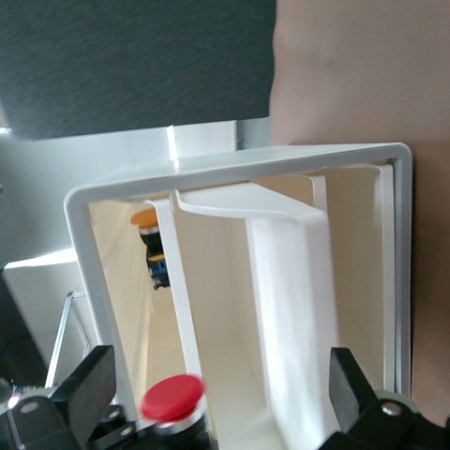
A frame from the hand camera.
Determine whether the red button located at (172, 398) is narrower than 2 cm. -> no
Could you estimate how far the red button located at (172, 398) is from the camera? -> It's roughly 22.4 cm from the lens.
